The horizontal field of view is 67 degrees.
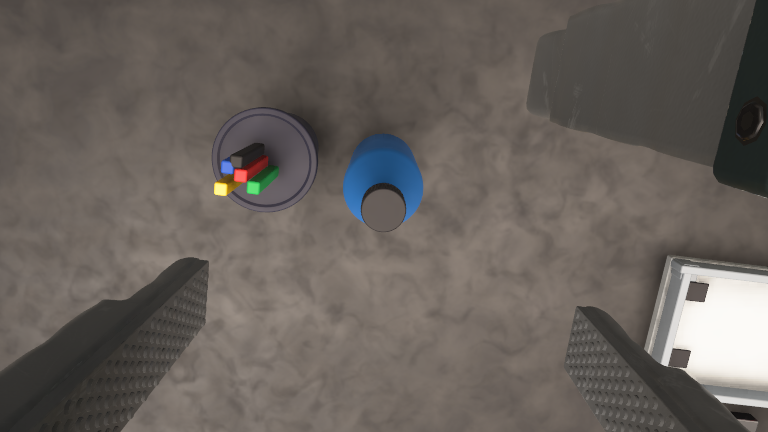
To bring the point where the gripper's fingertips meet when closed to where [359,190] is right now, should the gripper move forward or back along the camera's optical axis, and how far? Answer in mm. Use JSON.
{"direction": "forward", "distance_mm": 244}

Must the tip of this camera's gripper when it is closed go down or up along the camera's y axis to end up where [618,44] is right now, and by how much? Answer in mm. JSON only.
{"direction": "up", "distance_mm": 65}

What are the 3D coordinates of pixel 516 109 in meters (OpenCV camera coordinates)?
(0.138, -0.111, 0.606)

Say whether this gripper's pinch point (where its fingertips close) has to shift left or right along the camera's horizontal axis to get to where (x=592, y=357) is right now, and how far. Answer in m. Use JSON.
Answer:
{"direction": "right", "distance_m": 0.064}

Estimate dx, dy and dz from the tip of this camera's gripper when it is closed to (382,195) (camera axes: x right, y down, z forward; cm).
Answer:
(-0.3, -4.9, 19.7)

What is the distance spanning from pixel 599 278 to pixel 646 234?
0.07m

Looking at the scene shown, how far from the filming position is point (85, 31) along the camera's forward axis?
0.59 meters

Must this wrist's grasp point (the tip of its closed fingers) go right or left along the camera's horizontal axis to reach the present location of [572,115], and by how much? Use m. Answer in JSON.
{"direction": "right", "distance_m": 0.037}

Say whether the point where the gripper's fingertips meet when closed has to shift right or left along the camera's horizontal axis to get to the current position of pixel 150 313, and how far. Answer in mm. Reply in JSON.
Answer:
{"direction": "left", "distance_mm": 63}

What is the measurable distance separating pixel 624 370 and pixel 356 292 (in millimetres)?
503

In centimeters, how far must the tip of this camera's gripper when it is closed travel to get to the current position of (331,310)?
46.1

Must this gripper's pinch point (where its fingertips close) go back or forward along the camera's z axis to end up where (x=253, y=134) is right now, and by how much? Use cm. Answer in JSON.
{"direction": "forward", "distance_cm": 29.8}

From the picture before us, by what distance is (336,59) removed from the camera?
23.39 inches

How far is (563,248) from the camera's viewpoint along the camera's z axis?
641mm

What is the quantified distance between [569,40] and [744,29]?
67 mm

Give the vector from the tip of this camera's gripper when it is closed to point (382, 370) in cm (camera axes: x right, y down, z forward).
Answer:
(-0.4, 14.4, 46.9)

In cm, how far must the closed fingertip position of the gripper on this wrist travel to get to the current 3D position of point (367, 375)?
49.4

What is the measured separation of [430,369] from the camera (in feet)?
2.21

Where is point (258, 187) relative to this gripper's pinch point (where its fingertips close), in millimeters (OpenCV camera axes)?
(-95, -56, 226)

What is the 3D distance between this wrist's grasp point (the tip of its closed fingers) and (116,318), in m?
0.09
